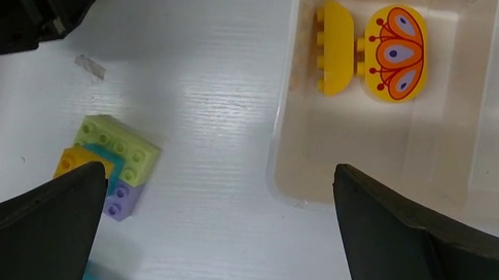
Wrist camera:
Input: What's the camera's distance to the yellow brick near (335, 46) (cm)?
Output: 26.6
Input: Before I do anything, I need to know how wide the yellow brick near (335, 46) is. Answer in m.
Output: 0.024
